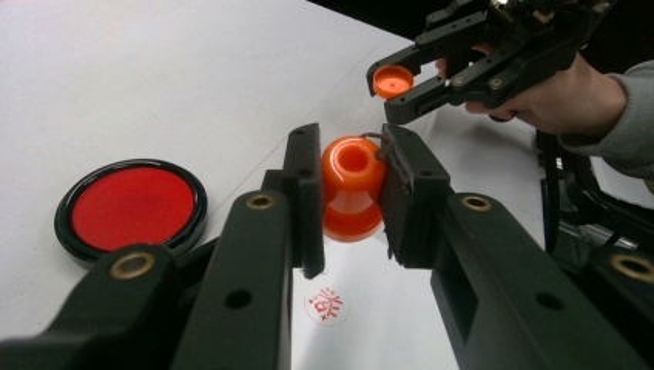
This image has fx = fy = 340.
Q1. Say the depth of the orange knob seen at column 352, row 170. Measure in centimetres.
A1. 9.7 centimetres

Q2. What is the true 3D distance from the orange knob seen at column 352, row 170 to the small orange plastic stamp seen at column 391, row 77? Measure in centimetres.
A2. 15.3 centimetres

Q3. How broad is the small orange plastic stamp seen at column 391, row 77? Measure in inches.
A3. 1.0 inches

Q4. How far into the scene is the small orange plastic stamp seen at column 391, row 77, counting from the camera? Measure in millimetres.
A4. 228 millimetres

